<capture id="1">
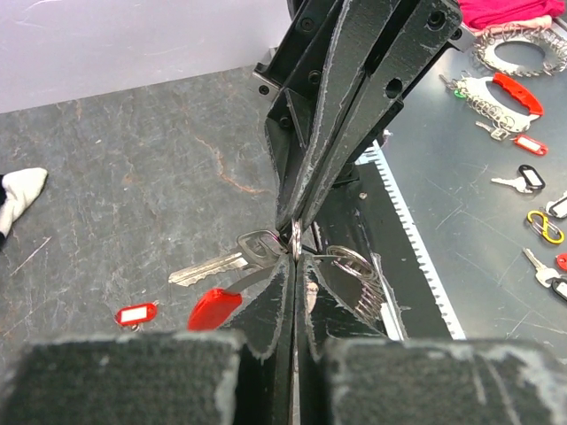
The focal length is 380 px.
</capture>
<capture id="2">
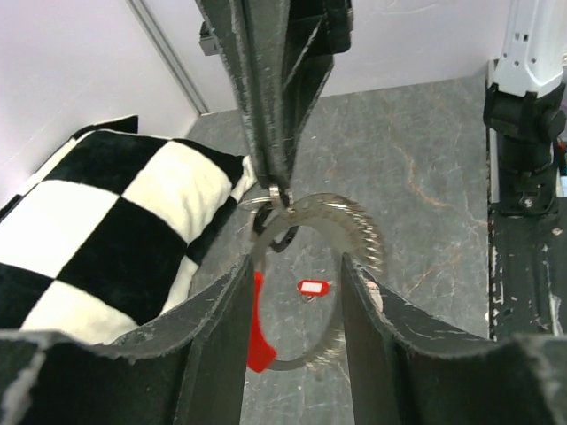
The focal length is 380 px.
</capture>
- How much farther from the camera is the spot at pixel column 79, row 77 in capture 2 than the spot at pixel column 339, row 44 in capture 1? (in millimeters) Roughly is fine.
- 622 millimeters
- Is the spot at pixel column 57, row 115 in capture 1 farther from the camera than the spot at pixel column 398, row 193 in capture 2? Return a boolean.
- true
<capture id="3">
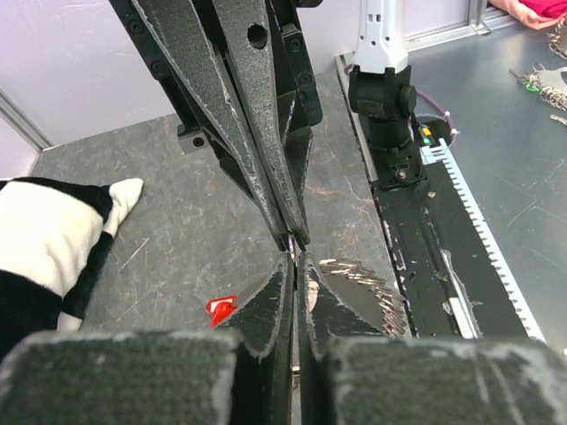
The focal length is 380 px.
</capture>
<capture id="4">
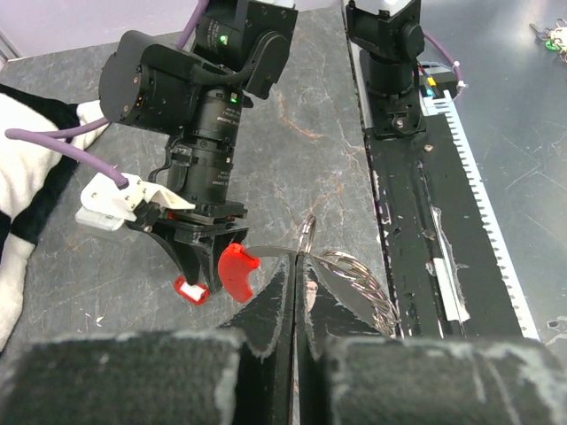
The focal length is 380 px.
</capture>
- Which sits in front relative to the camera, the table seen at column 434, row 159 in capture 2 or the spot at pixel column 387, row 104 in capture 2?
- the table seen at column 434, row 159 in capture 2
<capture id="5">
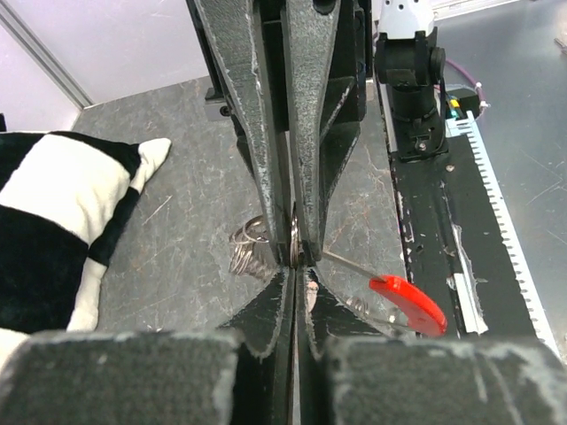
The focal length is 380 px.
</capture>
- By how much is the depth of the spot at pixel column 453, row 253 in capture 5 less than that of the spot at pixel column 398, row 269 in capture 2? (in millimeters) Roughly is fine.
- 78 millimeters
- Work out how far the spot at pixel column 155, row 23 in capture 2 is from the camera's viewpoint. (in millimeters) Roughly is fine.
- roughly 925 millimeters
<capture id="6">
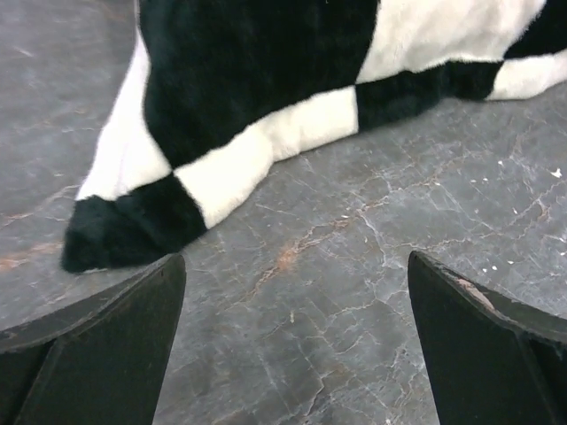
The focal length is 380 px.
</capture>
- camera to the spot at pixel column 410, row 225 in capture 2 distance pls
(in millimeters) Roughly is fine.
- roughly 566 millimeters
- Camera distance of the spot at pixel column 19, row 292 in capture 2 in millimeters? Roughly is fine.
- roughly 480 millimeters
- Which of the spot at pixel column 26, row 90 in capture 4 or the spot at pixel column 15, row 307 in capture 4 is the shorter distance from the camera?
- the spot at pixel column 15, row 307 in capture 4
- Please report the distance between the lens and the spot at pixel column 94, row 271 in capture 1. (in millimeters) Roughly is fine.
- roughly 515 millimeters
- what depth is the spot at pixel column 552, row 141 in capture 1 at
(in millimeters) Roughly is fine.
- roughly 550 millimeters
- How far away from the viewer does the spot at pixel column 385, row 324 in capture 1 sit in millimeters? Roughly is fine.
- roughly 420 millimeters
